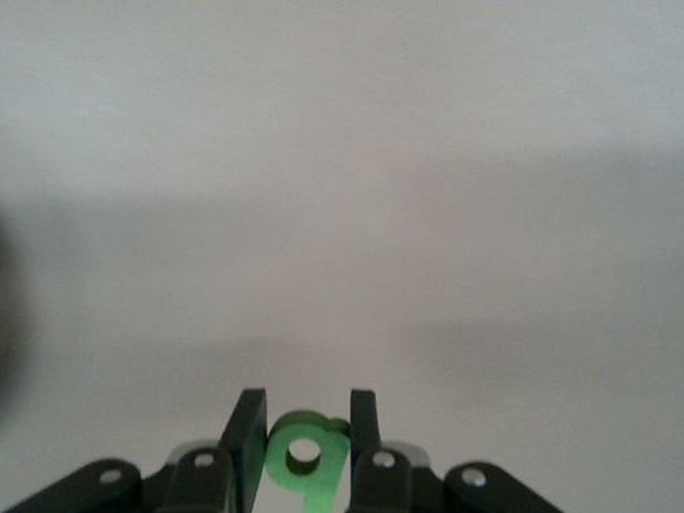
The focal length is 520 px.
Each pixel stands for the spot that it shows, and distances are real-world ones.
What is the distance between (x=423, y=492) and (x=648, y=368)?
17.1cm

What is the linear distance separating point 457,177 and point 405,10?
7.2 cm

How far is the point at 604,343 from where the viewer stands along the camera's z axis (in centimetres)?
23.5

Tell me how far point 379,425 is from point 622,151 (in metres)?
0.16

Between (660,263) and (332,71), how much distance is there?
0.537ft

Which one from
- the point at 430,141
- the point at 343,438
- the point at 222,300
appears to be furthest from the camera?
the point at 222,300

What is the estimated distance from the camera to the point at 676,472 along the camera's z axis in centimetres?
24.5

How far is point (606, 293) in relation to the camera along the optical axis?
0.23 m

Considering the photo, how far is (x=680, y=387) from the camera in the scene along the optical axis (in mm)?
236

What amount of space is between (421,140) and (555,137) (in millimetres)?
56

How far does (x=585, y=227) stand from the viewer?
0.22 m

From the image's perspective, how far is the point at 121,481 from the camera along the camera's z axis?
0.357ft

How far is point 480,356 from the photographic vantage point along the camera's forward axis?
0.788ft

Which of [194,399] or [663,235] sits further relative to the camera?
[194,399]

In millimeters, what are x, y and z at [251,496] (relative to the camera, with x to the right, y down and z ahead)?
(-24, 64, 139)

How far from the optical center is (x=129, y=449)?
0.27m

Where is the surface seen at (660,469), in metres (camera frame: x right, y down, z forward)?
(0.149, 0.100, 0.246)

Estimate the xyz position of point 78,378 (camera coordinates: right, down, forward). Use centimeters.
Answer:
(-13.1, 6.0, 25.8)

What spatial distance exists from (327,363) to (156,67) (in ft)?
0.50

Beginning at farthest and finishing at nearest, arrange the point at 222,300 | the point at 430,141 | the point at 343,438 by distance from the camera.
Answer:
the point at 222,300
the point at 430,141
the point at 343,438

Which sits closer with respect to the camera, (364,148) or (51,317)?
(364,148)

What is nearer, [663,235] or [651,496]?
[663,235]

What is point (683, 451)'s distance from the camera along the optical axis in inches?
9.56
